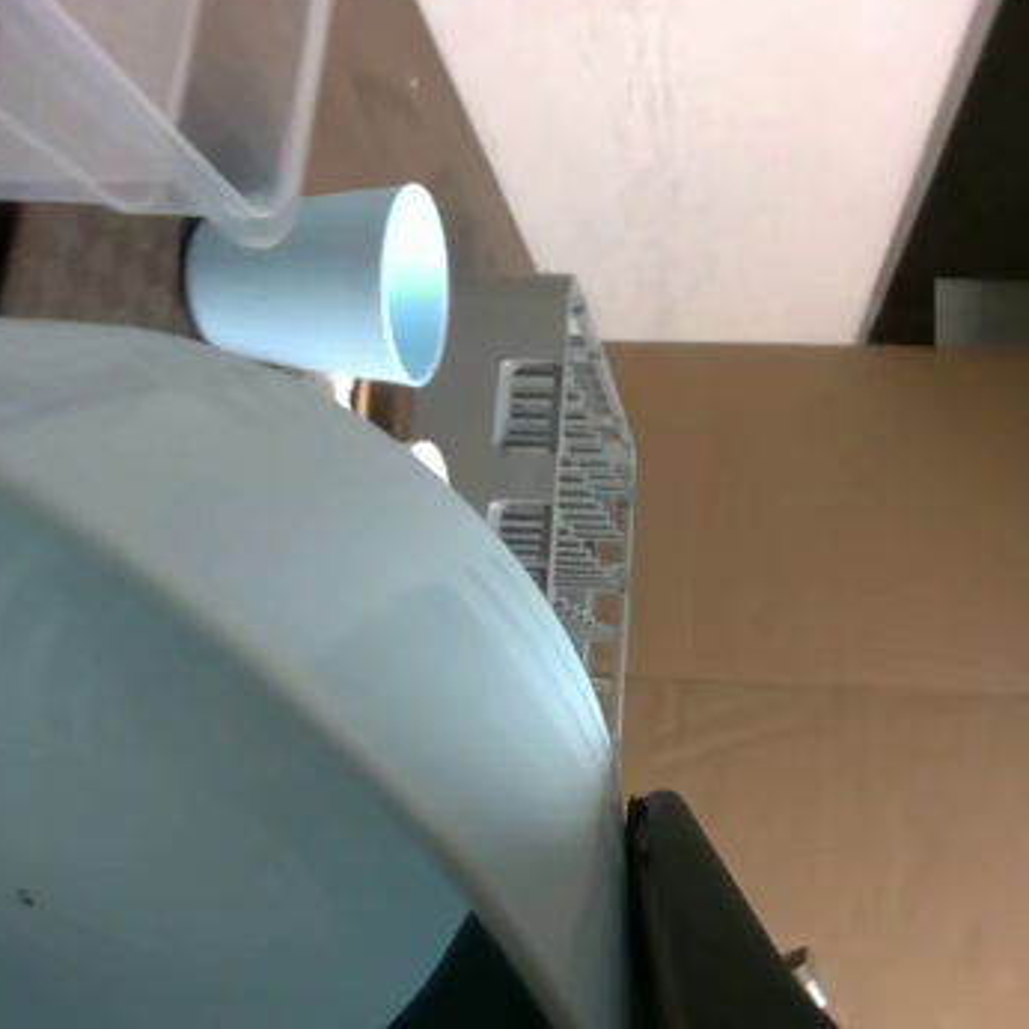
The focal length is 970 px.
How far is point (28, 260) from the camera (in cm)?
28.1
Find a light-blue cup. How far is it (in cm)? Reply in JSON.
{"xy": [325, 301], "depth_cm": 34.6}
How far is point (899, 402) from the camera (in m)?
1.154
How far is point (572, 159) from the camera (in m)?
0.799
